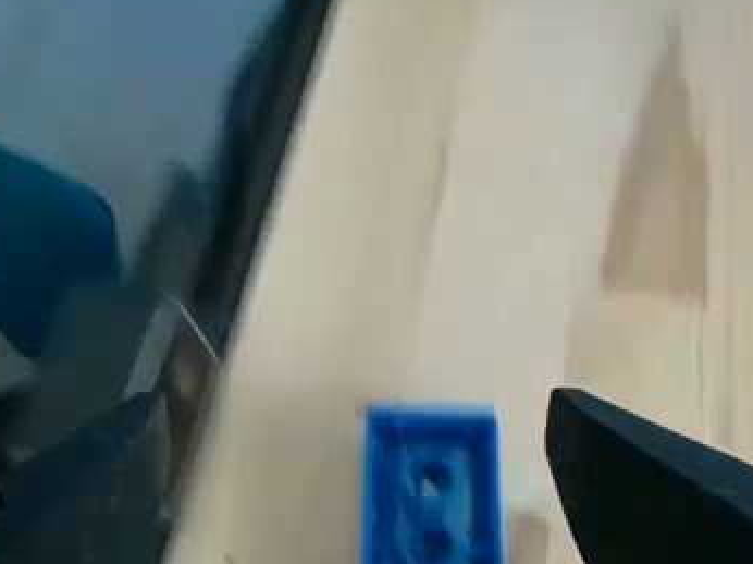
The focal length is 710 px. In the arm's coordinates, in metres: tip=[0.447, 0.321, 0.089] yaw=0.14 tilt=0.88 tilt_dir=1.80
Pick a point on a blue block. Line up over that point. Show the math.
Blue block: at (436, 545)
Spot straight below the gripper: (373, 506)
Gap right in the image ≈ 0.014 m
Gap up in the image ≈ -0.008 m
Image right, in the arm's axes = (cos(yaw), sin(yaw)) = (cos(0.14), sin(0.14)) = (0.990, 0.140)
Image up, in the arm's axes = (-sin(yaw), cos(yaw)) = (-0.140, 0.990)
Move = gap right × image right + gap up × image up = 0.014 × (0.990, 0.140) + (-0.008) × (-0.140, 0.990) = (0.015, -0.006) m
Goal = tip + move = (0.447, 0.321) + (0.015, -0.006) = (0.462, 0.315) m
Distance to move = √(0.015² + (-0.006)²) = 0.016 m
Lined up before the move (within 0.02 m)? 0.016 < 0.02, so yes
